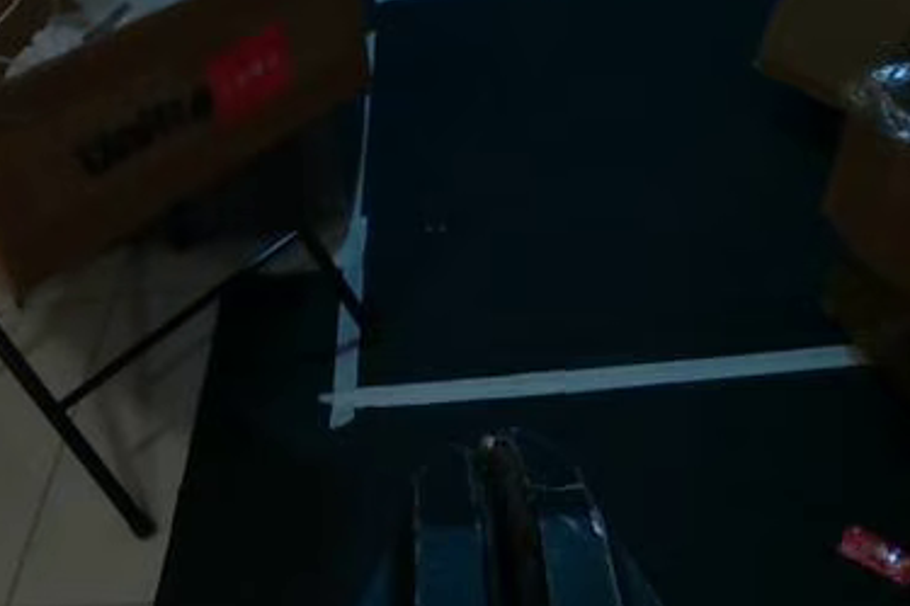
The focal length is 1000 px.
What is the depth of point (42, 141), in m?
0.78
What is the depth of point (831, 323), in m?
1.20
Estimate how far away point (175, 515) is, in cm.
113.1
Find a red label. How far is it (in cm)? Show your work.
Location: (251, 73)
Edge pixels: (236, 47), (264, 104)
Size in the image = √((264 − 236)² + (104 − 47)²) = 64 px
True size ≈ 5.8 cm
Depth = focal length × true size / size in the image = 1000 × 5.8 / 64 = 90.6 cm
